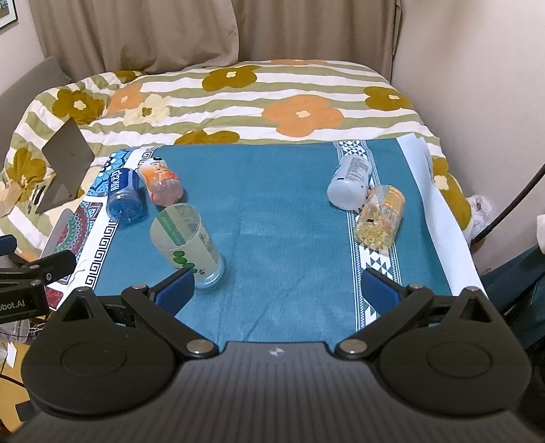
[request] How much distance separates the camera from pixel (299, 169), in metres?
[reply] About 0.464 m from the camera.
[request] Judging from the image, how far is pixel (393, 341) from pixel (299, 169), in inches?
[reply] approx 16.8 in
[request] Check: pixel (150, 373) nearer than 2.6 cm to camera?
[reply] Nope
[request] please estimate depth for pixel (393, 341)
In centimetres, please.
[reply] Its depth is about 5.7 cm.
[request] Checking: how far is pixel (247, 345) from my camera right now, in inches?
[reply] It's roughly 2.3 in from the lens.
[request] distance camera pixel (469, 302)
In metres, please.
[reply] The camera is 0.069 m from pixel (469, 302).
